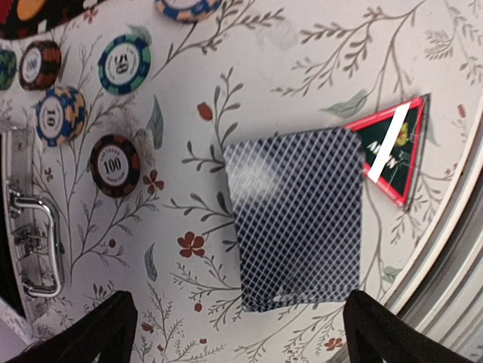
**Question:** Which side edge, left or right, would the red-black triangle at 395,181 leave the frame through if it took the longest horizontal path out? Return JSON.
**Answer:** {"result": "left"}

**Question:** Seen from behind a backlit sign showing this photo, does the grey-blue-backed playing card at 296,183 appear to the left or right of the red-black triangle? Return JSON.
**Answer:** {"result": "right"}

